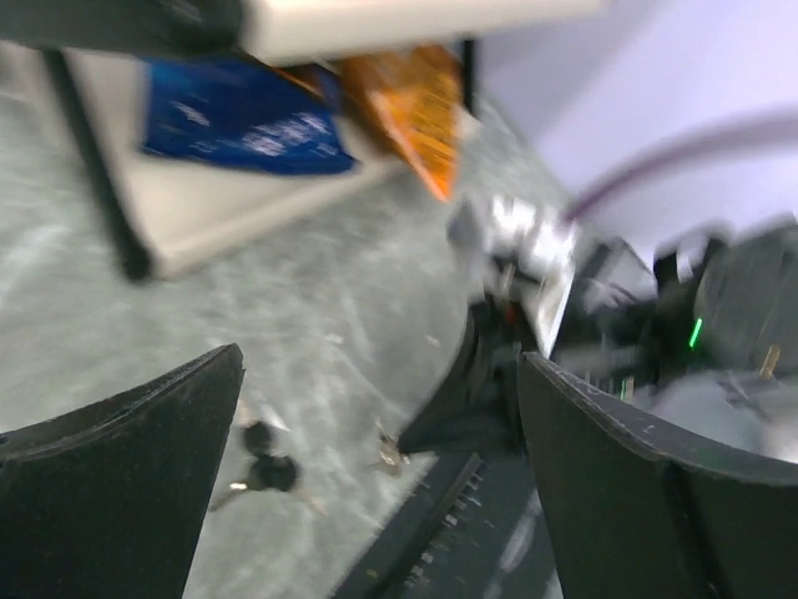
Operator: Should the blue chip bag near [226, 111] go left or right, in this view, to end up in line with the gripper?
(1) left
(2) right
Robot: 2
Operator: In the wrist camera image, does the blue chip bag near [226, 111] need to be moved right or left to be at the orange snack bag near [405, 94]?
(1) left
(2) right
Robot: 2
